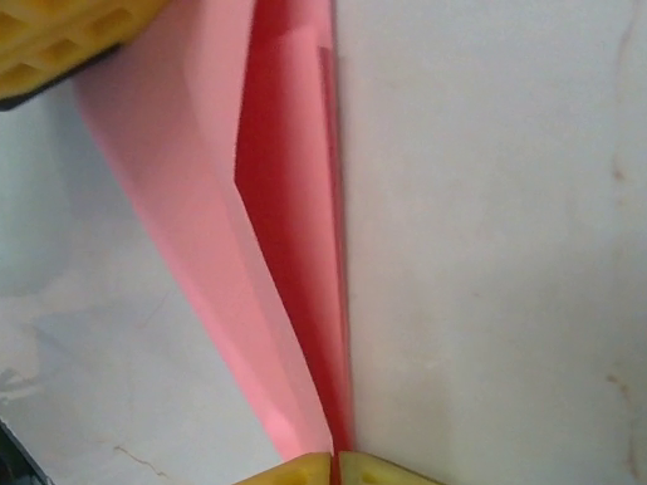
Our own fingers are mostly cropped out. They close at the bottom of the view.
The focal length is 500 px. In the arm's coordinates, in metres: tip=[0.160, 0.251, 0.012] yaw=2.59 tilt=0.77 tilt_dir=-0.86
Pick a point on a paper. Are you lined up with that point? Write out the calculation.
Paper: pixel (289, 189)
Where the gripper would land, going straight down: (348, 471)
Offset right in the picture ~ -0.013 m
Offset up in the picture ~ 0.053 m
Picture right, in the arm's axes = (cos(yaw), sin(yaw)) = (cos(2.59), sin(2.59)) = (-0.852, 0.524)
Picture up, in the arm's axes = (-sin(yaw), cos(yaw)) = (-0.524, -0.852)
Move = offset right * picture right + offset up * picture up = -0.013 * (-0.852, 0.524) + 0.053 * (-0.524, -0.852) = (-0.017, -0.052) m
Goal = tip + move = (0.160, 0.251) + (-0.017, -0.052) = (0.143, 0.199) m
Distance to move = sqrt((-0.017)**2 + (-0.052)**2) = 0.055 m
Lined up (within 0.02 m)? 0.055 >= 0.02, so no
